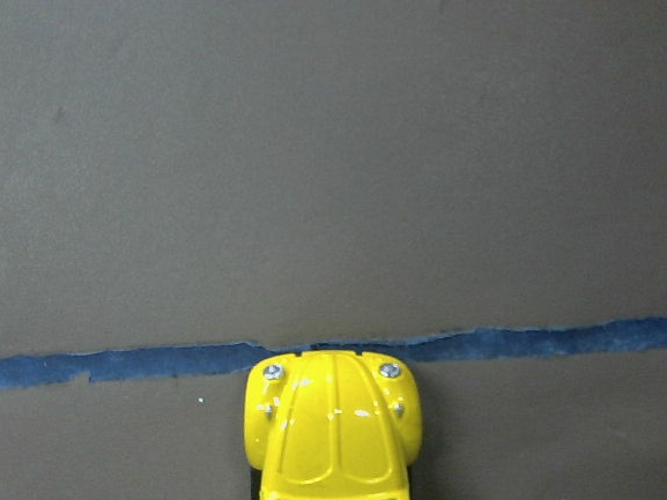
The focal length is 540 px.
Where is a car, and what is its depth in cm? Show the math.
Location: (334, 418)
Edge pixels: (245, 452), (419, 452)
Apparent span = 419 - 245 = 174 px
Physical span ≈ 4.4 cm
Distance from the camera = focal length × physical span / apparent span = 540 × 4.4 / 174 = 13.7 cm
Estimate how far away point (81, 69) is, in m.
0.17
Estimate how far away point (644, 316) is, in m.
0.16
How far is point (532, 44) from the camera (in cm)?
16.3
